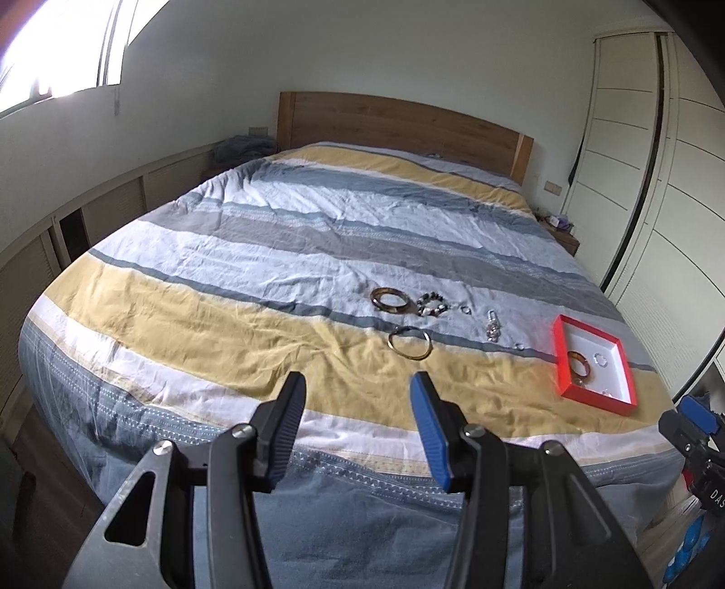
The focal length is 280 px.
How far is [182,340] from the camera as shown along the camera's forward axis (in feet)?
1.216

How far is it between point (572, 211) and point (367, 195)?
5.945ft

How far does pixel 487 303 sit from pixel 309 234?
46.8 centimetres

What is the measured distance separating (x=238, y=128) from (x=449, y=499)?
96.34 inches

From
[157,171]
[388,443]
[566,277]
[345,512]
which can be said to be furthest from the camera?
[157,171]

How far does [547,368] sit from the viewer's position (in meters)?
0.427

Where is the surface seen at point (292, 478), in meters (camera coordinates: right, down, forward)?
(-0.065, 0.168, 0.228)

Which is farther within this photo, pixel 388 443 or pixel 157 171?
pixel 157 171

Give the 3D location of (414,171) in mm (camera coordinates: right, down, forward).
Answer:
(317, -760, 1437)

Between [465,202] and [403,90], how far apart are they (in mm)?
1042

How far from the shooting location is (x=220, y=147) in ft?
5.310

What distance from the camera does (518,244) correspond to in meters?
0.918

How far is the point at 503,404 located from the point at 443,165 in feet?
5.206

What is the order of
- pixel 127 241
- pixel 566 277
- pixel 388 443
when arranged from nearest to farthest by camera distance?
pixel 388 443 → pixel 127 241 → pixel 566 277

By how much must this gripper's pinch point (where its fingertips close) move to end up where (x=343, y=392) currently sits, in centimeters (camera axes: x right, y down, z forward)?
(-2.0, 7.9, 21.8)

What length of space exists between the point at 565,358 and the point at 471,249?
46.5 cm

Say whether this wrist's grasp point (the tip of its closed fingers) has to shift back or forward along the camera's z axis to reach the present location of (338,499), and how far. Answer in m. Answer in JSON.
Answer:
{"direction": "forward", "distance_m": 0.085}

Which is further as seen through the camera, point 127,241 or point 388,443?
point 127,241

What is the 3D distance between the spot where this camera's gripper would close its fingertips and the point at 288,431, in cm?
4.9

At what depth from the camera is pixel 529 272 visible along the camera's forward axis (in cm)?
73.3

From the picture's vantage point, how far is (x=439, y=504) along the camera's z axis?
0.773 feet

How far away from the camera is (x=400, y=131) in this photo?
1.645 metres

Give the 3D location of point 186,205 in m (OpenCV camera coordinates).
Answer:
(-0.581, -0.335, 0.769)

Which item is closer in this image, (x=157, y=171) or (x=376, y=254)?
(x=376, y=254)

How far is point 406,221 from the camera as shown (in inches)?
34.86

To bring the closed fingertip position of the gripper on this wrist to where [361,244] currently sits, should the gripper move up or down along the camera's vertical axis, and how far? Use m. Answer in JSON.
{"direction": "up", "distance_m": 0.186}

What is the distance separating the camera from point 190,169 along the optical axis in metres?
1.473
